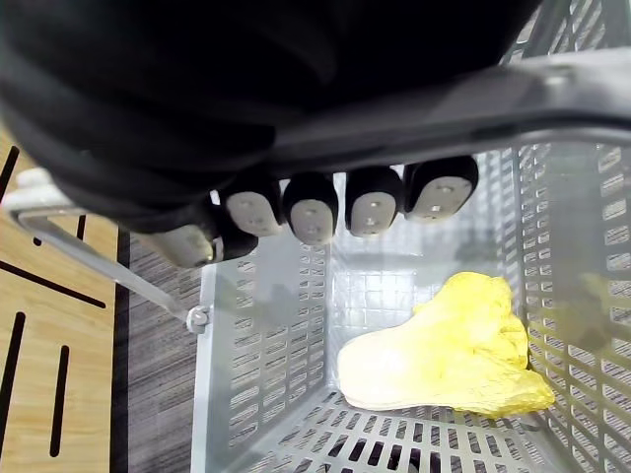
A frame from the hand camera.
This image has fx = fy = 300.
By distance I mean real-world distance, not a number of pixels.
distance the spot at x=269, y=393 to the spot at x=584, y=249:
24.2 cm
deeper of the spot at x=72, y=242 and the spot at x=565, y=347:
The spot at x=565, y=347
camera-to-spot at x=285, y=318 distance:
27.4 cm
